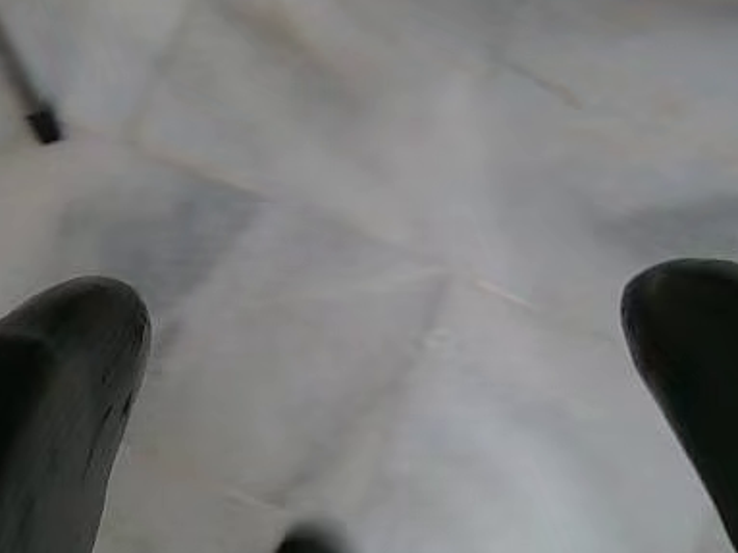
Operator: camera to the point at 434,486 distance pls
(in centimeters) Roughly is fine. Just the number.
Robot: 64
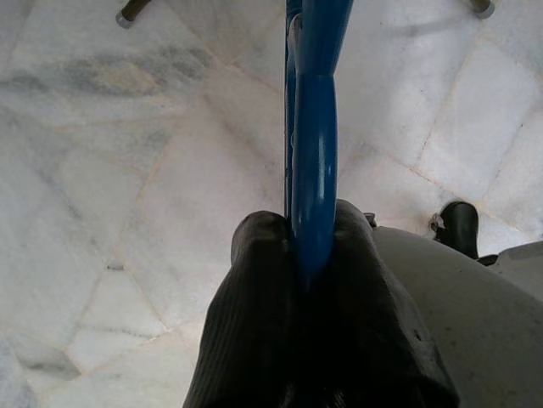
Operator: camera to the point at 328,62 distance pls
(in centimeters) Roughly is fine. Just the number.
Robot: 7
